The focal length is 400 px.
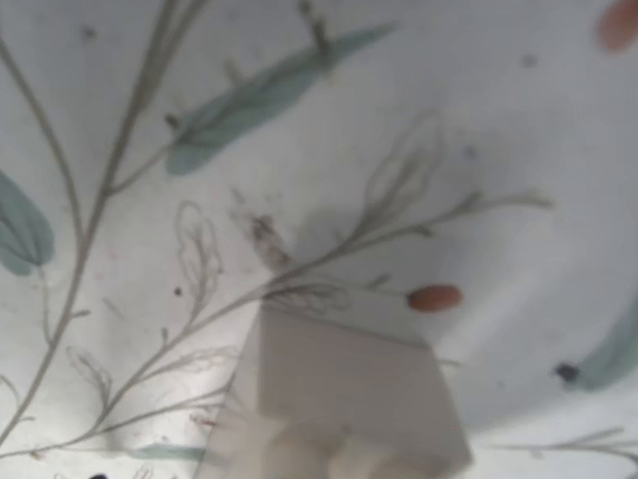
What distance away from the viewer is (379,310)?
69 millimetres

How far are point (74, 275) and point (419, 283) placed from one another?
55 millimetres

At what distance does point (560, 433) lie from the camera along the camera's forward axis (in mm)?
91

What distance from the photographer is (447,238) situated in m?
0.062

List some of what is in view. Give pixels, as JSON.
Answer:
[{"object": "loose white lego brick", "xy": [337, 402]}]

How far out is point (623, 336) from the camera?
2.95 inches

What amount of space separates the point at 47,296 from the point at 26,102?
0.032m

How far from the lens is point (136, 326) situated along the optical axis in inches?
2.64

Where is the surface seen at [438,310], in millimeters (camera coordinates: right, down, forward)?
(18, 11, 70)

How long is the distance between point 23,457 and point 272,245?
9.0 cm

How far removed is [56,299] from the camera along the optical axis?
6.2 cm

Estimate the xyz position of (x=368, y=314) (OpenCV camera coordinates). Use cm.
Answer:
(0.8, 1.2, 7.0)

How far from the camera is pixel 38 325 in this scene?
0.065 meters

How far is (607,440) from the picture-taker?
0.307ft

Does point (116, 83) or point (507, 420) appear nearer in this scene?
point (116, 83)

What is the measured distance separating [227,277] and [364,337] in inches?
1.00

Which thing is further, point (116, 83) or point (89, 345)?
point (89, 345)
